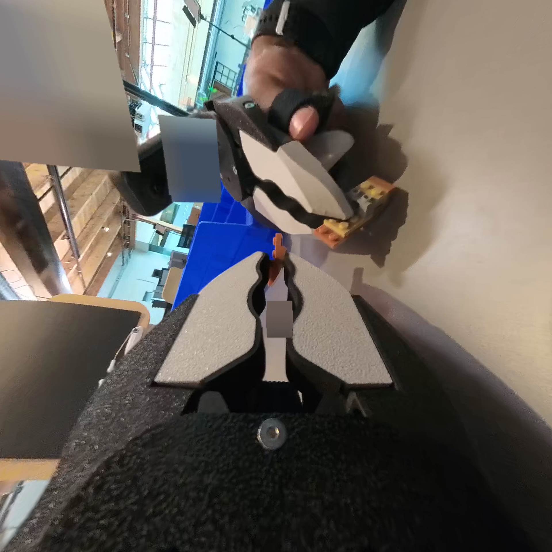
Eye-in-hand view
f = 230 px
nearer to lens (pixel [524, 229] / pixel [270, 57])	pixel [524, 229]
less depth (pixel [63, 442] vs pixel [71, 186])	pixel [63, 442]
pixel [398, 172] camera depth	0.15 m
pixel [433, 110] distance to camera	0.13 m
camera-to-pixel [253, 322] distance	0.08 m
